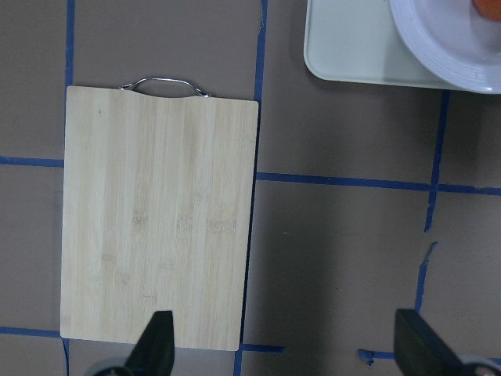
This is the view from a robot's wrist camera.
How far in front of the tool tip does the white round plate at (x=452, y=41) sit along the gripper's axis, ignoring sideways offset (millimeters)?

About 320 mm along the axis.

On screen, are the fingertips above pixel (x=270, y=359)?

Yes.

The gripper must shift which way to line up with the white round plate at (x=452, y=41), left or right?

Going by the photo, right.

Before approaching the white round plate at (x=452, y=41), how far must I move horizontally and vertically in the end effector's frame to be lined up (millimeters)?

You'd move 235 mm to the right and 208 mm up.

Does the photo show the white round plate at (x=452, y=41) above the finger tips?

Yes.

